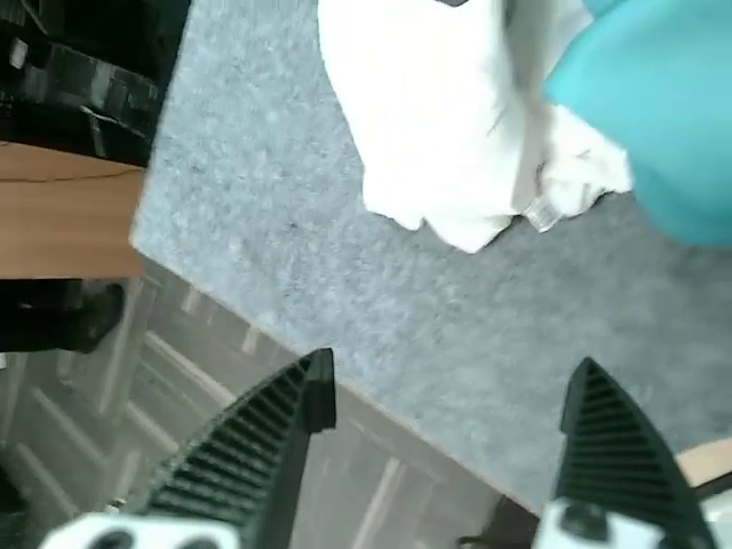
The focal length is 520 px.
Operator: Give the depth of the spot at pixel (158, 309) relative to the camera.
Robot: roughly 157 cm
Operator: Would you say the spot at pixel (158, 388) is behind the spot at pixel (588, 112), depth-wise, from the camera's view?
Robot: yes
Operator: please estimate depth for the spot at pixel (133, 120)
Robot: roughly 159 cm
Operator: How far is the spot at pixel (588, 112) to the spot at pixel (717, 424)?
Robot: roughly 16 cm
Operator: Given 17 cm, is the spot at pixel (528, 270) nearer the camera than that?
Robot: no
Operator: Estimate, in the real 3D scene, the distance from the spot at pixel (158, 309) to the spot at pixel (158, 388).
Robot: roughly 24 cm
